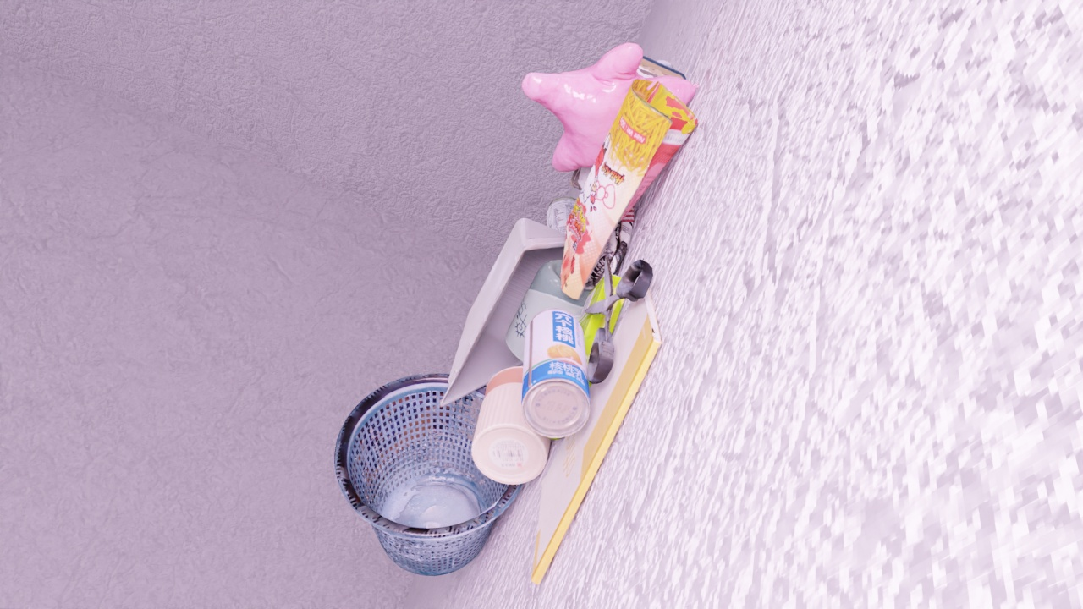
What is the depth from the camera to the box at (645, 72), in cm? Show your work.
Edge pixels: (679, 70), (570, 184)
Real size across the view ~ 18.9 cm
Size in the image = sqrt((679 - 570)**2 + (184 - 70)**2) = 158 px
Focal length ~ 780 px
Distance = focal length * real size / size in the image = 780 * 18.9 / 158 = 93.3 cm
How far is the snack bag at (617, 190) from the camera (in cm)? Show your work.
Edge pixels: (684, 103), (560, 286)
Real size across the view ~ 22.2 cm
Size in the image = sqrt((684 - 560)**2 + (286 - 103)**2) = 221 px
Distance = focal length * real size / size in the image = 780 * 22.2 / 221 = 78.4 cm
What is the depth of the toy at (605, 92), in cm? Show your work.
Edge pixels: (556, 146), (697, 89)
Real size across the view ~ 16.5 cm
Size in the image = sqrt((697 - 556)**2 + (146 - 89)**2) = 152 px
Distance = focal length * real size / size in the image = 780 * 16.5 / 152 = 84.7 cm
